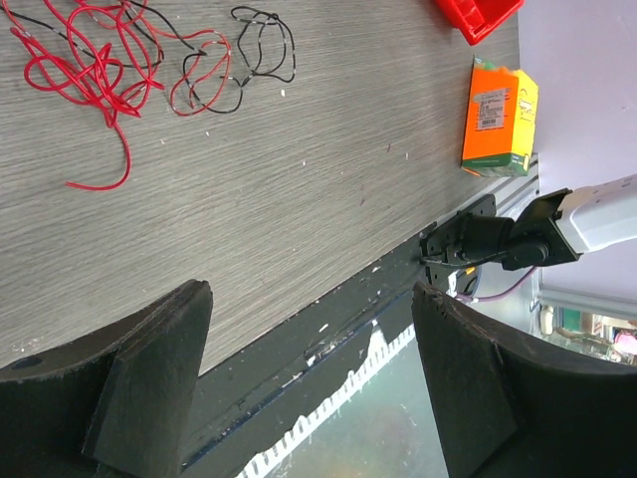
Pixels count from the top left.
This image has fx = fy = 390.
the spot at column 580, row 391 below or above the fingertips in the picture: below
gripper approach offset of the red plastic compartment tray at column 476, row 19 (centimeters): 40
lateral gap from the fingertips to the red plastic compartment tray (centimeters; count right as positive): +19
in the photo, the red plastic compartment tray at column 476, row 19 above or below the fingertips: above
